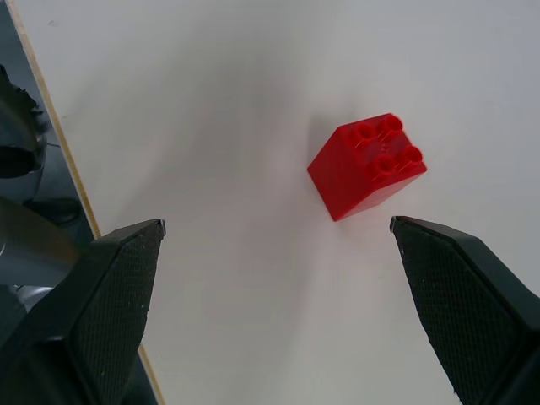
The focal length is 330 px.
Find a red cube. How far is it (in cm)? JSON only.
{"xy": [368, 160], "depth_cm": 13.2}
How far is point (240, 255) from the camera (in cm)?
14.2
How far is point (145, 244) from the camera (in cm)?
8.8
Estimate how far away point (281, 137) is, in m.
0.176
